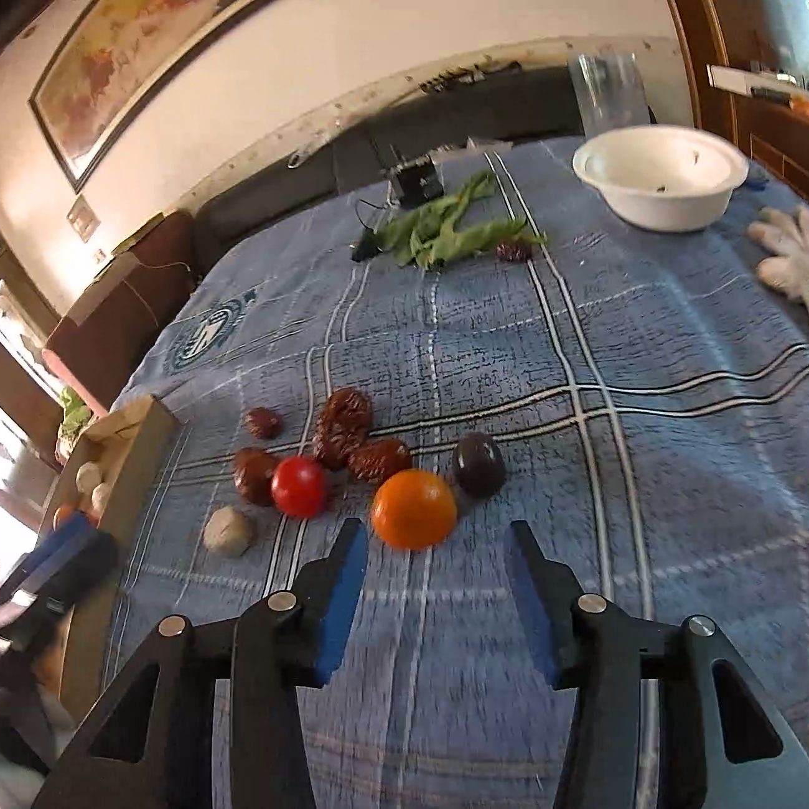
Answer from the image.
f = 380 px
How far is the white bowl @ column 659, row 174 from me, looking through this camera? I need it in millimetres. 241 mm
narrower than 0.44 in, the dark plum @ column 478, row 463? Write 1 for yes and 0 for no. 0
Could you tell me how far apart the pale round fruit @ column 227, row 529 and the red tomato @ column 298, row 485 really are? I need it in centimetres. 5.5 cm
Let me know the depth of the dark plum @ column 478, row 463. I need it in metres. 0.151 m
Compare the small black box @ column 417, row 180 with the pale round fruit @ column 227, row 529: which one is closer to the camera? the pale round fruit
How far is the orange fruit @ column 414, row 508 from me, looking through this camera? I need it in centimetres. 13.8 cm
